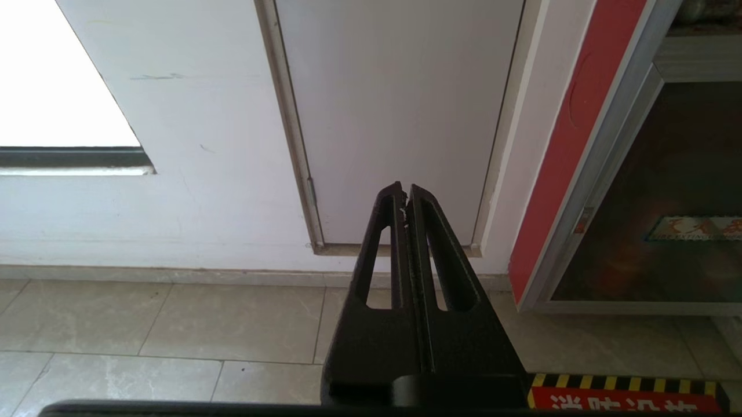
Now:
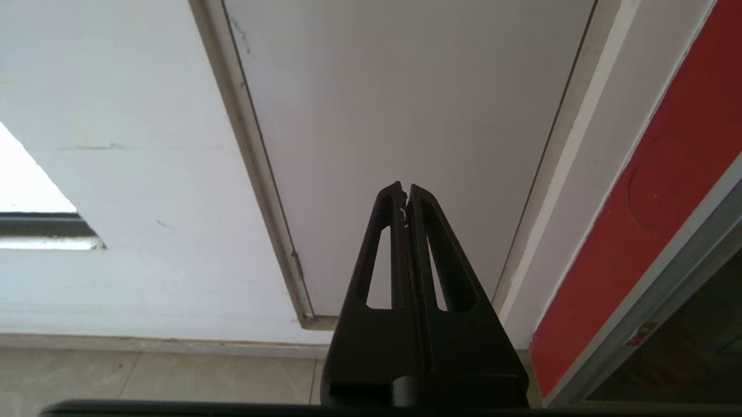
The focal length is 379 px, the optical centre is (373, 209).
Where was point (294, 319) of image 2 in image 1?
[308, 245]
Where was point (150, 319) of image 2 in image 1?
[184, 247]
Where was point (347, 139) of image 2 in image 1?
[355, 70]
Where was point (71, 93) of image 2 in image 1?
[147, 30]
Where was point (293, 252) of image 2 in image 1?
[309, 177]
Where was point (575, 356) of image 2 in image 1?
[538, 254]
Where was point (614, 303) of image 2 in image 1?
[561, 196]
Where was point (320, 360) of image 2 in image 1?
[329, 287]
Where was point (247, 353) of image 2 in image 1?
[266, 281]
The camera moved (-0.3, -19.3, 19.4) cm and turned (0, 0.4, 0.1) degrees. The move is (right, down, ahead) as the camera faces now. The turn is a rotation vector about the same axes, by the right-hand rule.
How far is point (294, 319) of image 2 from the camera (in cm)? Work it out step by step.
Match in image 1: (308, 245)
Lens distortion: small
Corrected for the turn = (308, 245) rotated by (0, -0.4, -0.1) degrees = (305, 245)
Parallax in y = 245 - 319 = -74 px
Pixels from centre = 245 - 209 = 36 px
Depth = (focal length * move down - pixels from centre * move ahead) / parallax = (379 * (-19.3) - 36 * 19.4) / (-74) = (-7314.7 - 698.4) / (-74) = -8013.1 / (-74) = 108.3 cm
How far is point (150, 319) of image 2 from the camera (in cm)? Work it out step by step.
Match in image 1: (184, 247)
Lens distortion: small
Corrected for the turn = (184, 247) rotated by (0, -0.4, -0.1) degrees = (181, 247)
Parallax in y = 247 - 319 = -72 px
Pixels from centre = 247 - 209 = 38 px
Depth = (focal length * move down - pixels from centre * move ahead) / parallax = (379 * (-19.3) - 38 * 19.4) / (-72) = (-7314.7 - 737.2) / (-72) = -8051.9 / (-72) = 111.8 cm
